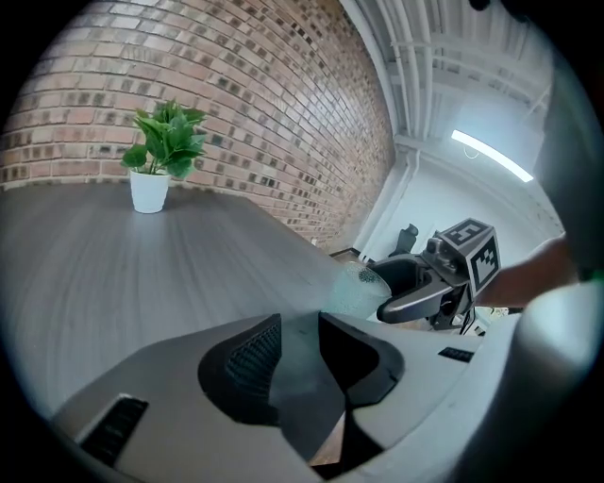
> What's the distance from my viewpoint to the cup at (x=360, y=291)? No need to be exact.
Somewhere near 6 in.
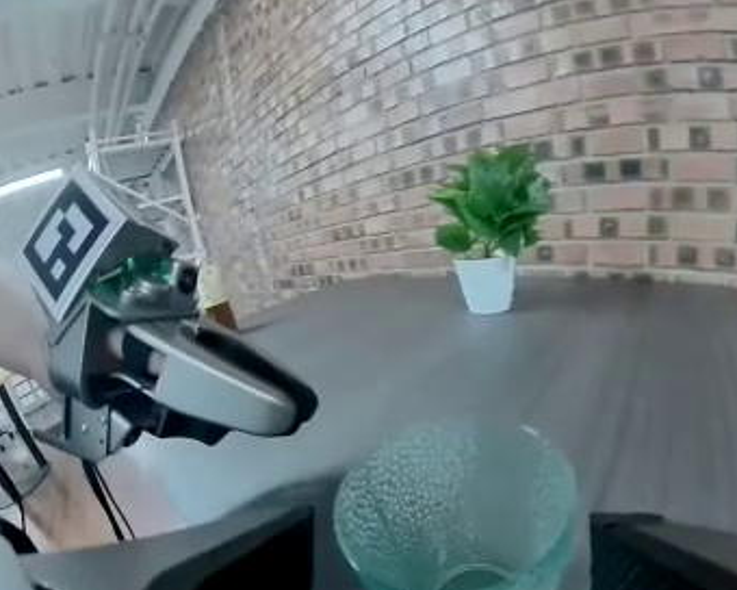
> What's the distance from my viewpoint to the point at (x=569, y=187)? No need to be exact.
Somewhere near 25 in.
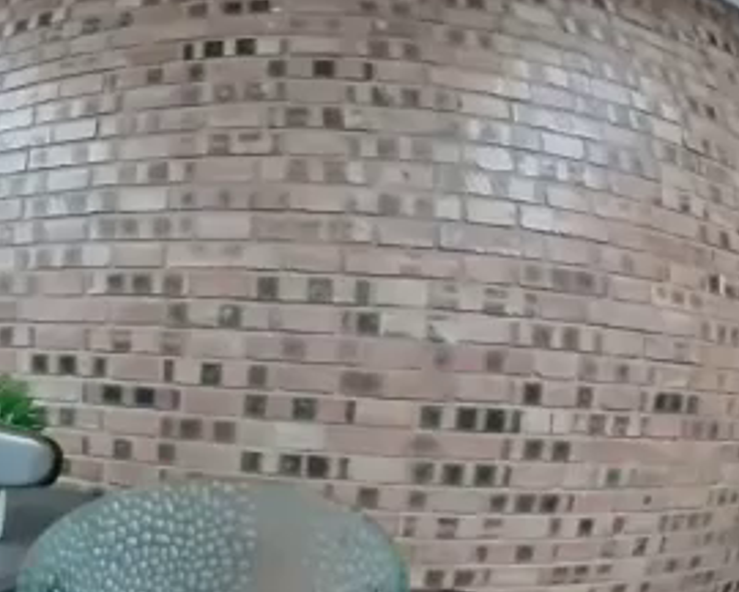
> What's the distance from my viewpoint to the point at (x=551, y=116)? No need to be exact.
Somewhere near 38 in.
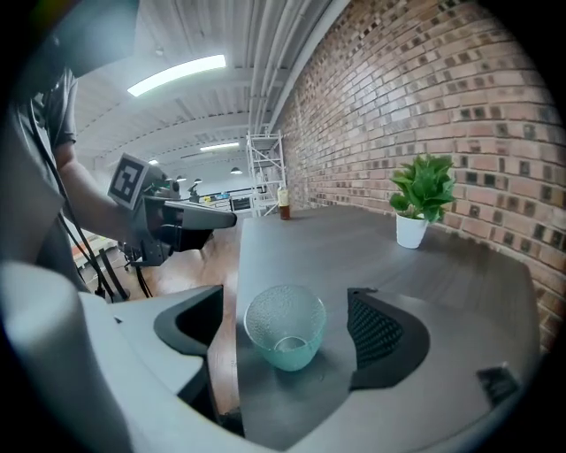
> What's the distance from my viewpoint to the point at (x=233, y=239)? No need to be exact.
Somewhere near 108 in.
